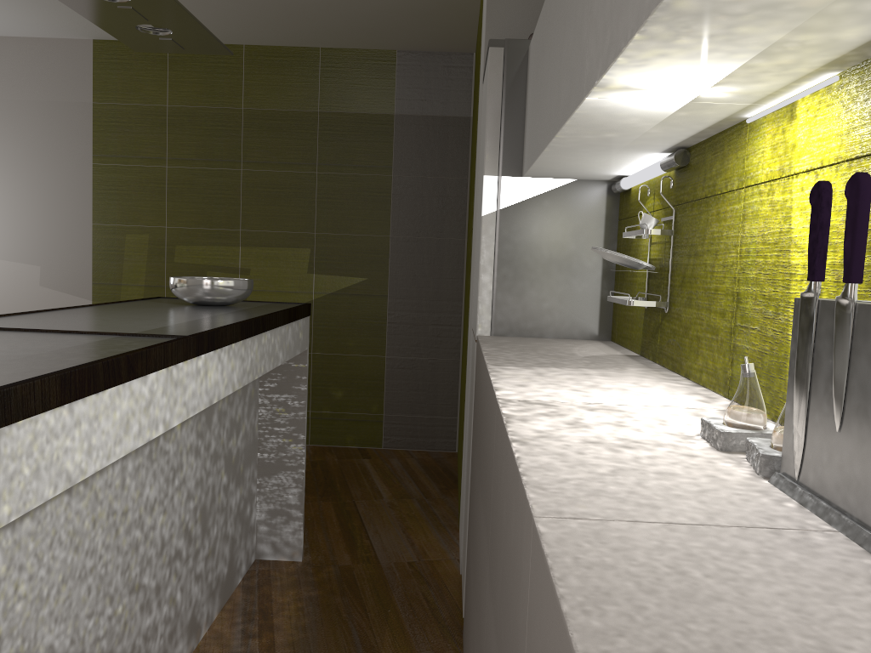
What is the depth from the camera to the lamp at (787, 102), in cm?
127.0
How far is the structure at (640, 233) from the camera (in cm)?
202.0
